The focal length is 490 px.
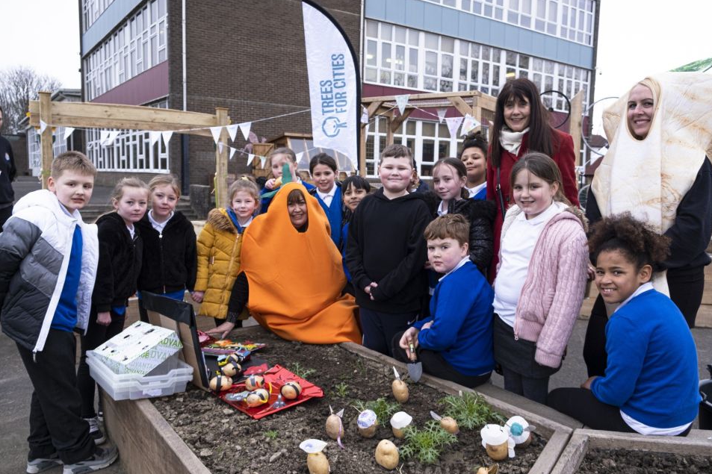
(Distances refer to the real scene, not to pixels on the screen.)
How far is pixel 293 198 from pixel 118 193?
1.30 metres

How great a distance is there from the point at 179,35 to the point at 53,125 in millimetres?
11632

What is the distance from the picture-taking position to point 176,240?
386 cm

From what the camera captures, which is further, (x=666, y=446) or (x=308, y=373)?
(x=308, y=373)

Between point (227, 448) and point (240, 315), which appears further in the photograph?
point (240, 315)

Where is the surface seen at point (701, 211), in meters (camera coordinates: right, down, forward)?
(1.80, -0.13, 2.58)

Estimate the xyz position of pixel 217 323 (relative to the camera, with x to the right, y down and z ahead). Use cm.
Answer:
(-125, 78, 448)

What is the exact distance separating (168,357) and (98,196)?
18.8 m

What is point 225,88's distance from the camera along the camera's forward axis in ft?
61.0

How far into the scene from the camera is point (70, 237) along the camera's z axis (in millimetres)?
2738

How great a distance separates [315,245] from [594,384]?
7.66 ft

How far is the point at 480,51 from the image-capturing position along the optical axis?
23949 millimetres

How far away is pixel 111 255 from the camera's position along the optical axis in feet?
10.9

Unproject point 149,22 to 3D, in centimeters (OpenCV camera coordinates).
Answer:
(-816, -851, 1959)

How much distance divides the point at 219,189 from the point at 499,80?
19.2 m

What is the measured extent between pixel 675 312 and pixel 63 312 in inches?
123

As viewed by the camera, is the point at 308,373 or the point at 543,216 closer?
the point at 543,216

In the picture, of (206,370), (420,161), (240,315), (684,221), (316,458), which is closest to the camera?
(316,458)

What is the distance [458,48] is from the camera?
76.1 feet

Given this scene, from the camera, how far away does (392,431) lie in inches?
99.1

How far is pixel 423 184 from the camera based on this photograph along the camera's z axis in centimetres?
489

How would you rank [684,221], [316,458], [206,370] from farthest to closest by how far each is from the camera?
[206,370], [684,221], [316,458]

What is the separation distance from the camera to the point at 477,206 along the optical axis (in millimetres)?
3309
